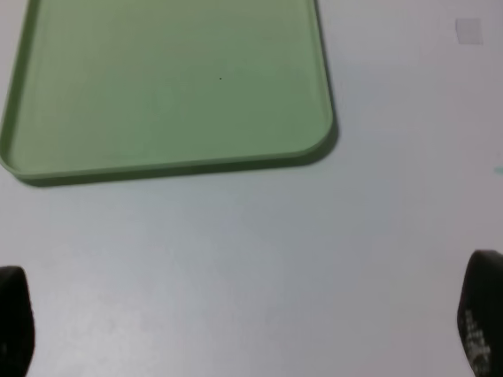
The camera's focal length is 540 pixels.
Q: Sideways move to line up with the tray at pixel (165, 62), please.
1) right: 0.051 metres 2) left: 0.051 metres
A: 2
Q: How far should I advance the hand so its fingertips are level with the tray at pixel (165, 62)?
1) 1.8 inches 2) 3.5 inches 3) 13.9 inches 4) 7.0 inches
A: 3
